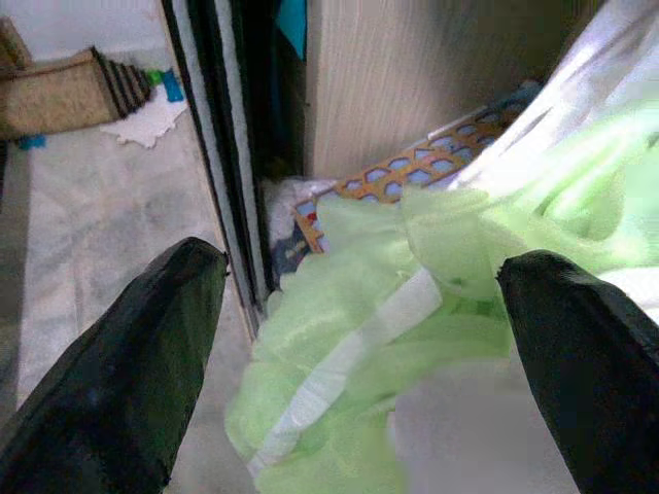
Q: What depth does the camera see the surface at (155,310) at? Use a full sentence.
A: In this image, the depth of the surface at (155,310) is roughly 6.8 centimetres.
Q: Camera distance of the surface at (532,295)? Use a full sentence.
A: The surface at (532,295) has a depth from the camera of 8.8 centimetres.
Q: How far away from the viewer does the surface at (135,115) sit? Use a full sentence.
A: The surface at (135,115) sits 111.4 centimetres from the camera.
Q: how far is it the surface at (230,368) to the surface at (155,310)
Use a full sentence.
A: distance from the surface at (230,368) to the surface at (155,310) is roughly 77.0 centimetres
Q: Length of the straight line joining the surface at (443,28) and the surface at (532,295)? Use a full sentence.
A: Taking depth into account, the surface at (443,28) and the surface at (532,295) are 47.2 centimetres apart.
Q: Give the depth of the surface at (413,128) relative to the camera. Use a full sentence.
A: The surface at (413,128) is at a depth of 58.8 centimetres.
